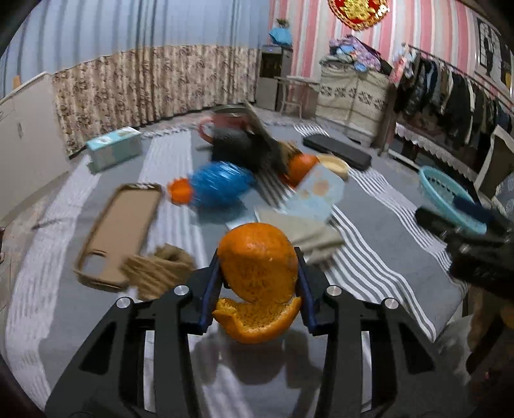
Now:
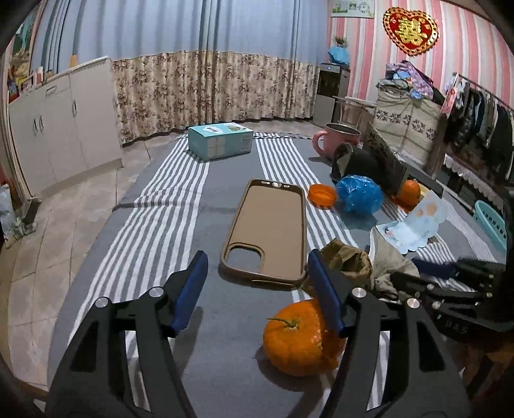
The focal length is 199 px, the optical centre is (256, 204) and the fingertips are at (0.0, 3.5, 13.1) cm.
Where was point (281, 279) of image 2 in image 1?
[110, 282]
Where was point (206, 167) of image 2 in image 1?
[97, 179]
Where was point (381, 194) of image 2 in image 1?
[252, 179]
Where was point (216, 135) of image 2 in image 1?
[103, 147]
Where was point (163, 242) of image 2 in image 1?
[49, 255]
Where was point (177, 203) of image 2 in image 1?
[63, 219]
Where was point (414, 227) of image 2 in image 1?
[299, 212]
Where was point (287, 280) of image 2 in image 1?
[114, 283]
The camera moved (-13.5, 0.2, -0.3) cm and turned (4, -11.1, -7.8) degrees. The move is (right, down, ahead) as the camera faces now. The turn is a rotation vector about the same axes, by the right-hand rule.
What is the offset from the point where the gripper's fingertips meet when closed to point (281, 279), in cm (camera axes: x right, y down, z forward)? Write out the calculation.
Same point in image 1: (110, 282)
Lens distortion: too large to triangulate
Estimated depth ~ 15.4 cm
Right of the camera ~ 2.0 cm
Down from the camera ~ 6.1 cm
From the fingertips = (right, down, depth) - fingertips = (2.0, 6.1, 15.4) - (0.0, 3.5, 13.1) = (2.0, 2.6, 2.3) cm
Between the fingers? no
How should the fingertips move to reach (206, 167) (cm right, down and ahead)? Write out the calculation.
Same point in image 1: (97, 179)
Lens distortion: too large to triangulate
Estimated depth ~ 31.7 cm
Right of the camera ~ -8.2 cm
Down from the camera ~ -6.1 cm
From the fingertips = (right, down, depth) - fingertips = (-8.2, -6.1, 31.7) - (0.0, 3.5, 13.1) = (-8.2, -9.6, 18.6) cm
Between the fingers? no
